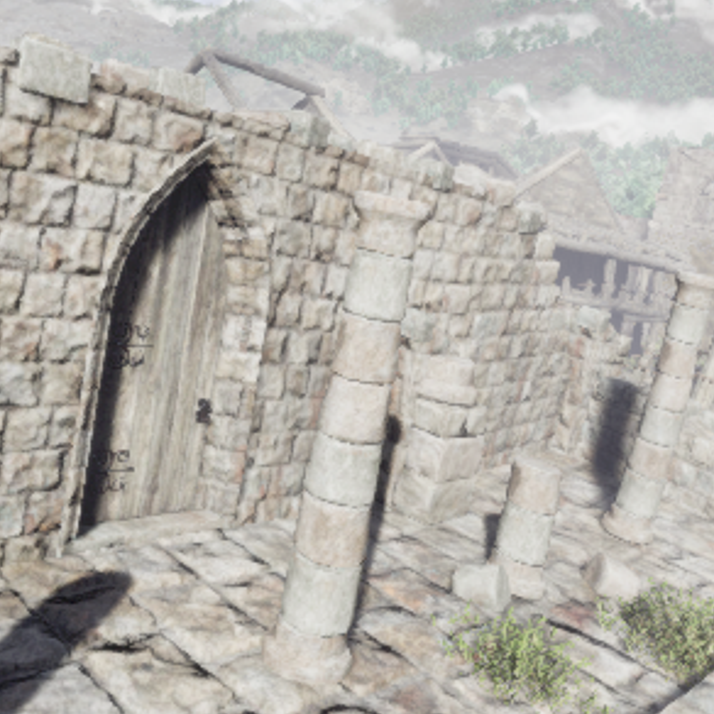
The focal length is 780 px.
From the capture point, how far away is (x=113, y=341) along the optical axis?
25.5 feet

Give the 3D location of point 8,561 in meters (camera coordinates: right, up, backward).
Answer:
(-3.24, -1.86, -7.32)

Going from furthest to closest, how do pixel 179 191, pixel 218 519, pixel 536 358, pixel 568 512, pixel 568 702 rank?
pixel 536 358 > pixel 568 512 > pixel 218 519 > pixel 179 191 > pixel 568 702

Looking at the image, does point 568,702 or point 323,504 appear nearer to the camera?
point 323,504

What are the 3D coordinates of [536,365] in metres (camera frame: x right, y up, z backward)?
(3.10, -0.09, -13.83)

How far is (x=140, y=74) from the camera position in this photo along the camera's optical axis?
743 centimetres

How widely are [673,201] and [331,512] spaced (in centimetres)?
4602

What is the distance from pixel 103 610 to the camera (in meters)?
6.98

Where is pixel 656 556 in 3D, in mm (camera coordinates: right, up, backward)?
(4242, -2771, -11675)

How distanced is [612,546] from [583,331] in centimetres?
449

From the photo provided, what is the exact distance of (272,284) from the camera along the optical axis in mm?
8715

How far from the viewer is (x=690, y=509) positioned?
1392 cm

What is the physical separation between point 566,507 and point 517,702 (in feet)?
19.9

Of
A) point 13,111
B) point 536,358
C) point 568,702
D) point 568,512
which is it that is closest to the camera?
point 13,111

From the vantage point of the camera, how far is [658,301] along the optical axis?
118 feet

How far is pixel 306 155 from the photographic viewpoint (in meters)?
8.61

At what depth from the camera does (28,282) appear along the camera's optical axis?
6634mm

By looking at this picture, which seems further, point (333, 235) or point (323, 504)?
point (333, 235)

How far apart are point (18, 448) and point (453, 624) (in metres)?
4.58

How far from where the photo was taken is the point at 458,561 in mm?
9912

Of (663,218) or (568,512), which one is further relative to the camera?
(663,218)

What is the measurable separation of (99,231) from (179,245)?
3.81 feet

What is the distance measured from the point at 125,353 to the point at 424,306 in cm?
450
